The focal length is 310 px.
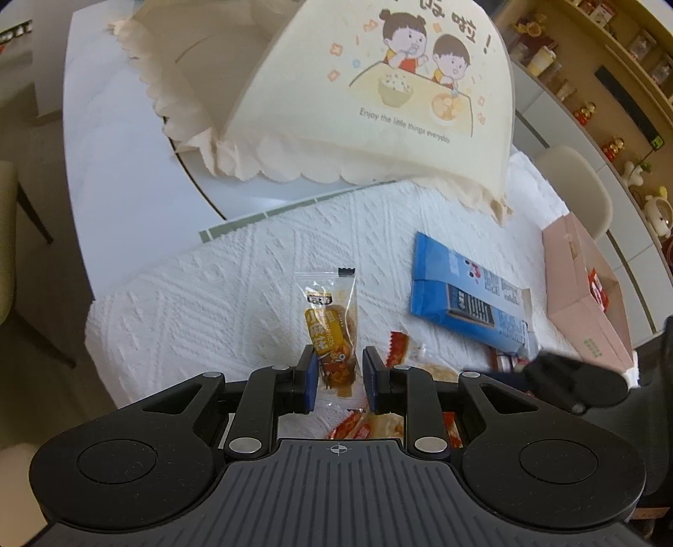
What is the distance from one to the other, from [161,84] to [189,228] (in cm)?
20.6

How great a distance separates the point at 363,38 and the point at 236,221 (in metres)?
0.207

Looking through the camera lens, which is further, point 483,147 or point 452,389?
point 483,147

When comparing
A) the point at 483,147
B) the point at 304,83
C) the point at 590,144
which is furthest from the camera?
the point at 590,144

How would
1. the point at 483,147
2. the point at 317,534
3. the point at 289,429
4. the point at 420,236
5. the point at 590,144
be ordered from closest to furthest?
the point at 317,534 < the point at 289,429 < the point at 420,236 < the point at 483,147 < the point at 590,144

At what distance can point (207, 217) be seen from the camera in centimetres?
21.1

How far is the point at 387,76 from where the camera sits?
0.258m

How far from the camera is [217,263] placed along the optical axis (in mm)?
188

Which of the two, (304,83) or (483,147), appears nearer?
(304,83)

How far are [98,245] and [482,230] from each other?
0.387 m

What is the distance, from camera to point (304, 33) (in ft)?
0.684

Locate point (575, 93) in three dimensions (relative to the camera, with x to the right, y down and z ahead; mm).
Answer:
(1182, -923, 1009)

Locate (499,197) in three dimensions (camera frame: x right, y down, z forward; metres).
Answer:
(0.230, -0.116, 0.394)

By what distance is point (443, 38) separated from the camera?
251 mm

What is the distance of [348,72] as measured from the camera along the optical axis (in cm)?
24.4

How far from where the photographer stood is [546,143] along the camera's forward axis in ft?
3.570

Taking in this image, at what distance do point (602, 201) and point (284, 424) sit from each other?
1.248 meters

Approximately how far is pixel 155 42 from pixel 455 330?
0.509 metres

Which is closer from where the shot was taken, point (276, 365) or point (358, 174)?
point (276, 365)

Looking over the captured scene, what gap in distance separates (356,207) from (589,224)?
1.096 m

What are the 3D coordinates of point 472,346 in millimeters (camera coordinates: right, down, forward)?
(118, 59, 252)

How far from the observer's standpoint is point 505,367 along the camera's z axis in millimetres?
249

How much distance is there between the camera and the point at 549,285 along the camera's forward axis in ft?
1.196
